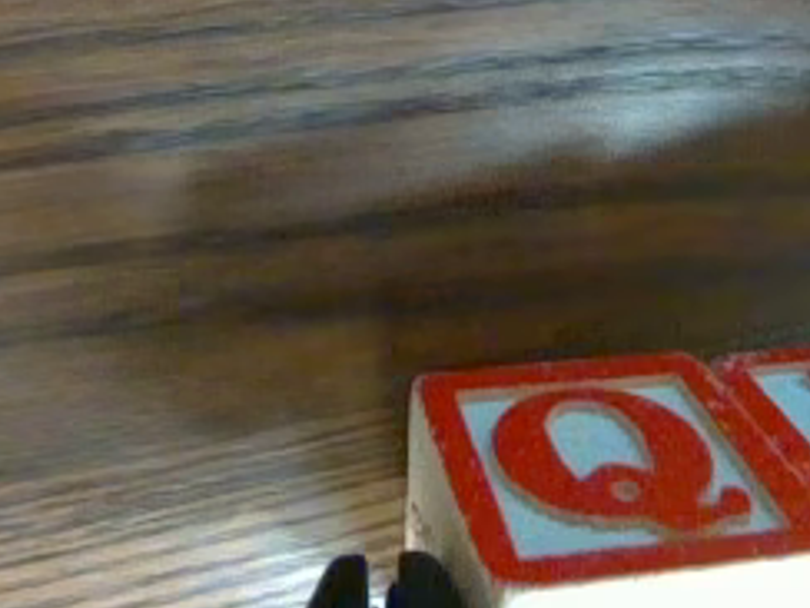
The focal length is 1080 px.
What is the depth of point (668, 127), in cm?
10.5
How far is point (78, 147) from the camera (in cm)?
8.4
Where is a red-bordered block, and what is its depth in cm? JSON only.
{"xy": [712, 500], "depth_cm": 8.7}
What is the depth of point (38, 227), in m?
0.09
